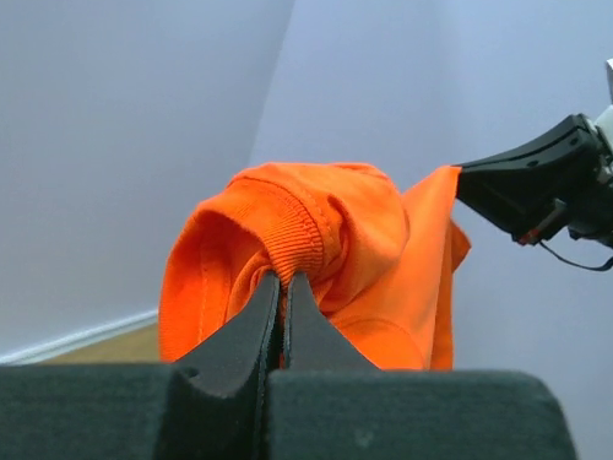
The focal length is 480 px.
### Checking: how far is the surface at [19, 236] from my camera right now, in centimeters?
71.1

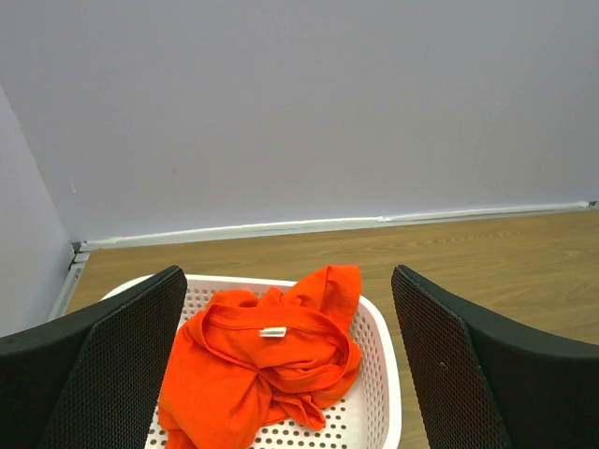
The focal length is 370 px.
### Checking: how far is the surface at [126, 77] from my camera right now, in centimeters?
54.4

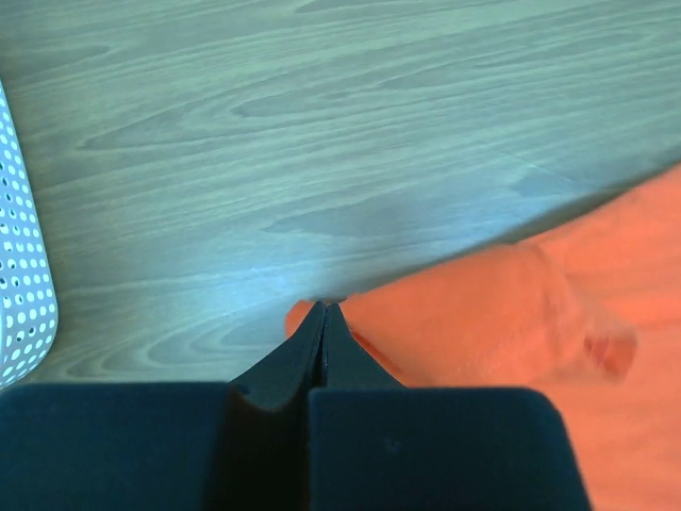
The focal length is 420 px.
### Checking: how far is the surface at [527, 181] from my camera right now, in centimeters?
31.6

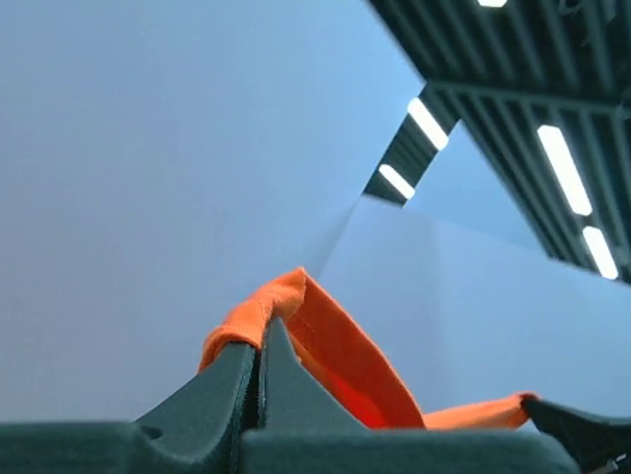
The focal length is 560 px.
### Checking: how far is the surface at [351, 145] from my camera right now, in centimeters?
114.9

